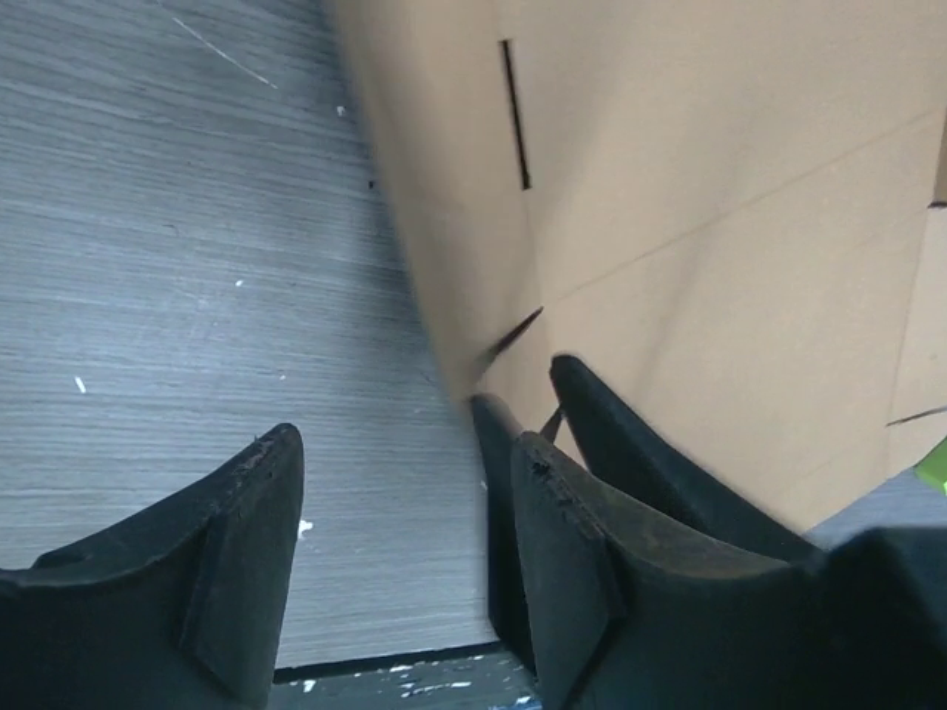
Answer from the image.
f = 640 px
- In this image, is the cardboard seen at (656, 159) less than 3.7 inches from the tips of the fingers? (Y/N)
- N
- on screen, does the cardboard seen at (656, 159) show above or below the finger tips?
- above
